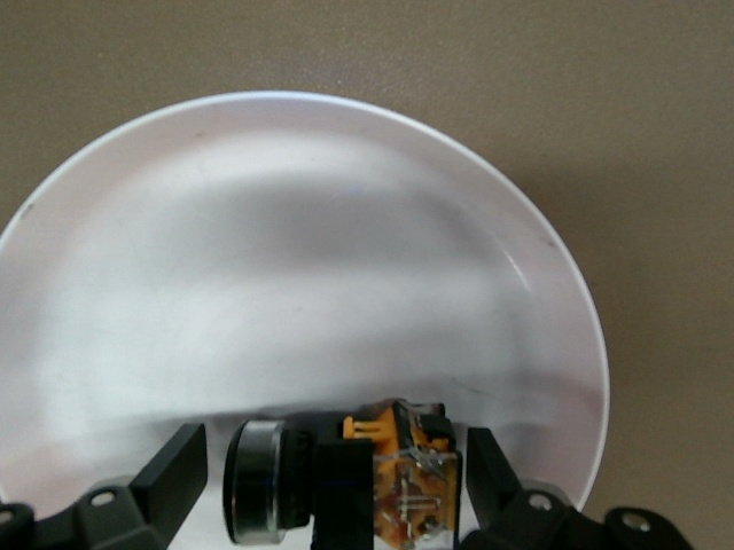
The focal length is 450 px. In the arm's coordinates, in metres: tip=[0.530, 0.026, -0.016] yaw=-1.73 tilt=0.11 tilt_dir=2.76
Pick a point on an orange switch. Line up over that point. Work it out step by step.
Orange switch: pixel (403, 480)
Going straight down, the gripper lands at: (340, 438)
Offset right in the picture ≈ 0.021 m
Offset up in the picture ≈ 0.010 m (measured in the arm's xy plane; from this camera angle, the point appears below the landing spot)
Picture right, in the arm's axes = (cos(yaw), sin(yaw)) = (cos(-1.73), sin(-1.73)) = (-0.159, -0.987)
Picture up, in the arm's axes = (-sin(yaw), cos(yaw)) = (0.987, -0.159)
Move = offset right · picture right + offset up · picture up = 0.021 · (-0.159, -0.987) + 0.010 · (0.987, -0.159) = (0.007, -0.022) m
Goal = tip + move = (0.530, 0.026) + (0.007, -0.022) = (0.537, 0.004) m
Distance to move = √(0.007² + (-0.022)²) = 0.023 m
Lined up to begin with (within 0.02 m)? 0.023 ≥ 0.02, so no
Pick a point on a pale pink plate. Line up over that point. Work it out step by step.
Pale pink plate: pixel (298, 265)
Going straight down, the gripper lands at: (340, 438)
Offset right in the picture ≈ -0.010 m
Offset up in the picture ≈ 0.067 m
Picture right, in the arm's axes = (cos(yaw), sin(yaw)) = (cos(-1.73), sin(-1.73)) = (-0.159, -0.987)
Picture up, in the arm's axes = (-sin(yaw), cos(yaw)) = (0.987, -0.159)
Move = offset right · picture right + offset up · picture up = -0.010 · (-0.159, -0.987) + 0.067 · (0.987, -0.159) = (0.068, -0.001) m
Goal = tip + move = (0.530, 0.026) + (0.068, -0.001) = (0.598, 0.025) m
Distance to move = √(0.068² + (-0.001)²) = 0.068 m
Lined up to begin with (within 0.02 m)? 0.068 ≥ 0.02, so no
